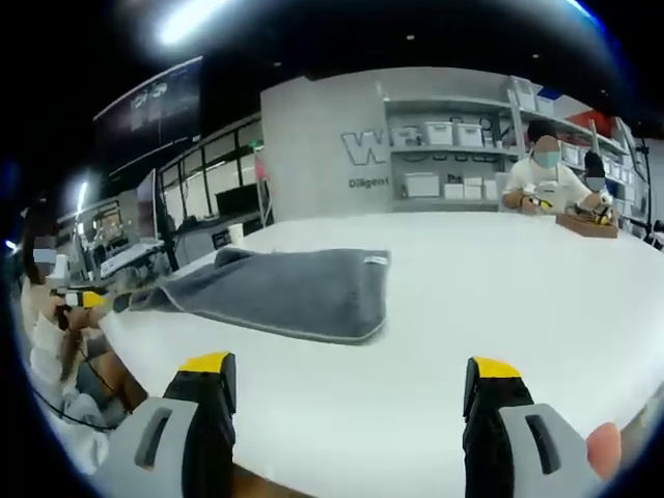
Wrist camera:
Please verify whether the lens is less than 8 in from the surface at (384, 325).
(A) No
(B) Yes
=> (A) No
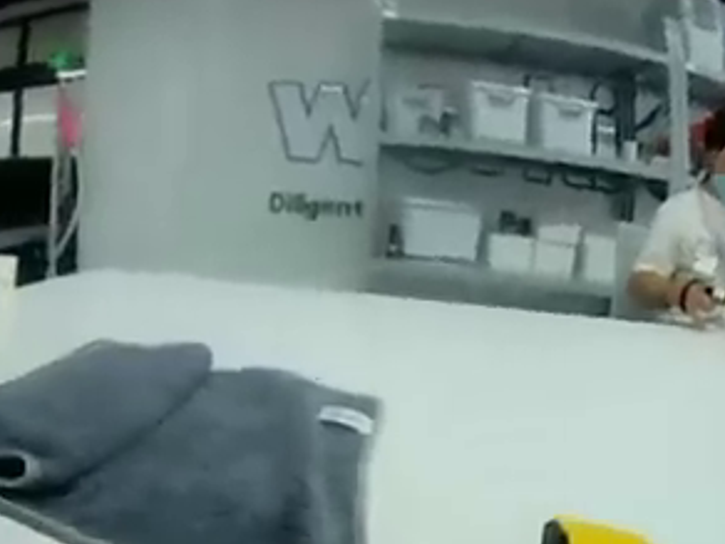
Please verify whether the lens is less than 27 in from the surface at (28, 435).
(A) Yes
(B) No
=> (A) Yes
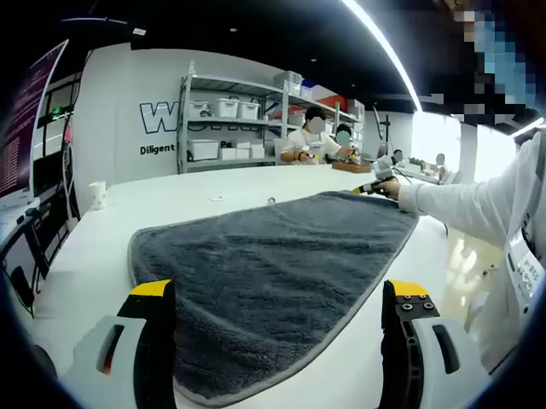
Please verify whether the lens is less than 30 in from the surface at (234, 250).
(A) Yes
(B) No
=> (A) Yes
